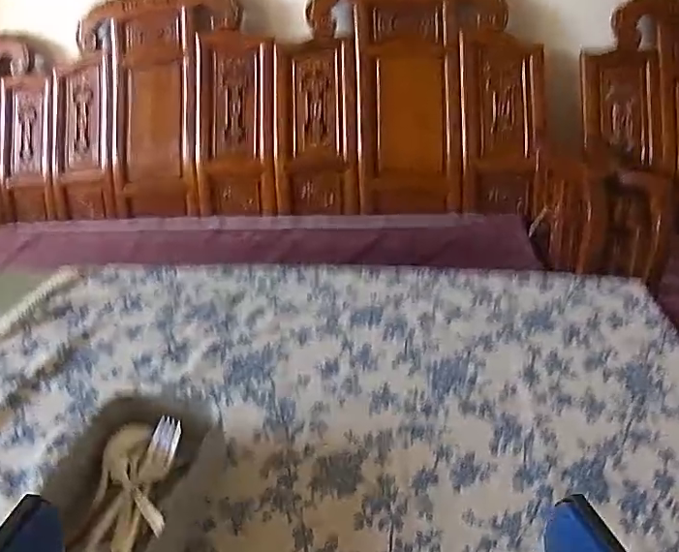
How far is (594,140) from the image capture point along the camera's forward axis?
144.2 centimetres

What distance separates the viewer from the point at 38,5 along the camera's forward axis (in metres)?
1.61

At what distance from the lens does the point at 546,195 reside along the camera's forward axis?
1350 millimetres

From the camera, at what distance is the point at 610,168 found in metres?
0.99

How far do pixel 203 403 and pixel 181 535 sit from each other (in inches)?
5.60

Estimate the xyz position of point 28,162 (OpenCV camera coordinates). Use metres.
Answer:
(-0.986, -0.387, 1.711)

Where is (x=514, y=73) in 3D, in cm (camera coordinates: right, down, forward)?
(45.6, -53.3, 144.7)

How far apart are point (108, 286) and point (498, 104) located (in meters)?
1.06

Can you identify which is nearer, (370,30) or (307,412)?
(307,412)

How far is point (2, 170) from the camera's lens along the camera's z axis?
1.73 m

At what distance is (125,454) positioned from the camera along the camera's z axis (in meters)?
0.51

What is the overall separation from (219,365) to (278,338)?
0.09 m

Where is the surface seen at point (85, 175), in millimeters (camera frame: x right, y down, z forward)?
(-762, -318, 1682)

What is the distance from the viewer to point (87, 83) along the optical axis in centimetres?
163.5

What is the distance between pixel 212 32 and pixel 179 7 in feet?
0.42

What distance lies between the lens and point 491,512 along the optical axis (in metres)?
0.47

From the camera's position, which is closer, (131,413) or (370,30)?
(131,413)

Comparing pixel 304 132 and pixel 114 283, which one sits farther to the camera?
pixel 304 132

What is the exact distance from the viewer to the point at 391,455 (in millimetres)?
542

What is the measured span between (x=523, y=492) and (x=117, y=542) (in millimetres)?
352

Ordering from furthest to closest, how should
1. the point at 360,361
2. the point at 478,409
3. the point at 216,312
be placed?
the point at 216,312, the point at 360,361, the point at 478,409

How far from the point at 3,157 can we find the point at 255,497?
1.71 meters

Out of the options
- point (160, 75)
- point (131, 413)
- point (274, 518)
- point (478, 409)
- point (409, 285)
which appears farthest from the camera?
point (160, 75)
